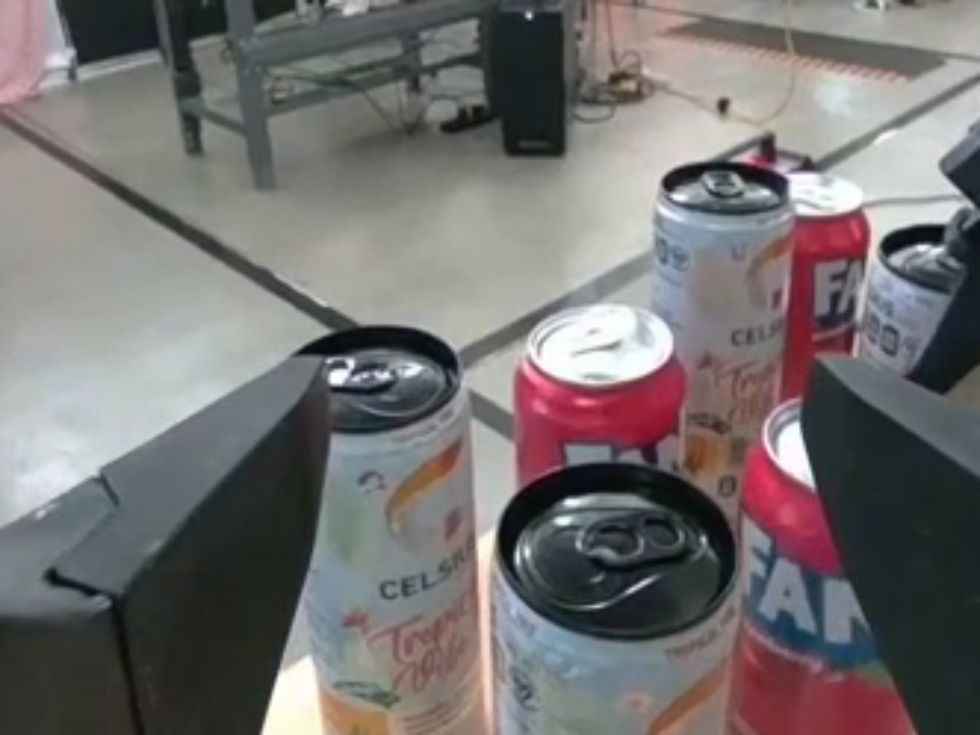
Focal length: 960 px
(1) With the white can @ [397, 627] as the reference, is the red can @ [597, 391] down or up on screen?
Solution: up
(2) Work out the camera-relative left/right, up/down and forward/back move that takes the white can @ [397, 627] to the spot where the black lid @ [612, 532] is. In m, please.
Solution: right: 0.055 / up: 0.048 / back: 0.064
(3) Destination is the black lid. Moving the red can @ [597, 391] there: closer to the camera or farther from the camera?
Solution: closer
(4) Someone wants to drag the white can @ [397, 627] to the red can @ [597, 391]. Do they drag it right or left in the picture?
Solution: right
